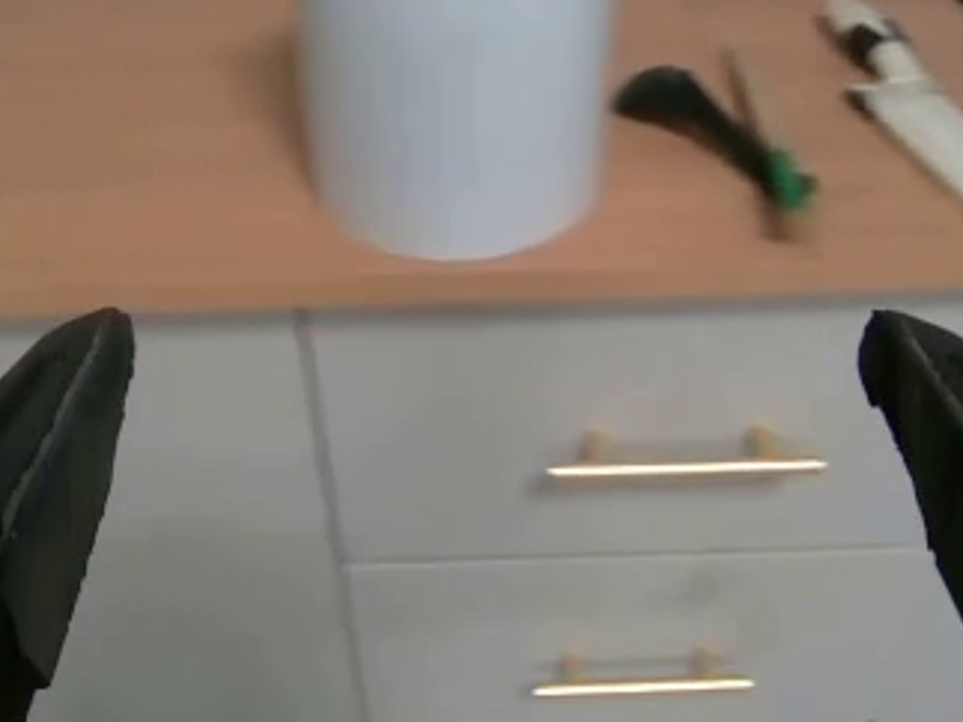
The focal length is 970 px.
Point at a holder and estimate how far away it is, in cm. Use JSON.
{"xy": [451, 19], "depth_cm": 36.8}
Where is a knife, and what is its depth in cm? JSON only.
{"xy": [934, 114], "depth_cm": 50.5}
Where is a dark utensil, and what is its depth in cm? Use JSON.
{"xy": [720, 117], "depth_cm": 49.3}
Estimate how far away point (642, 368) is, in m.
0.489
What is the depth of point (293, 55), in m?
0.620
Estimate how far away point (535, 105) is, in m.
0.399
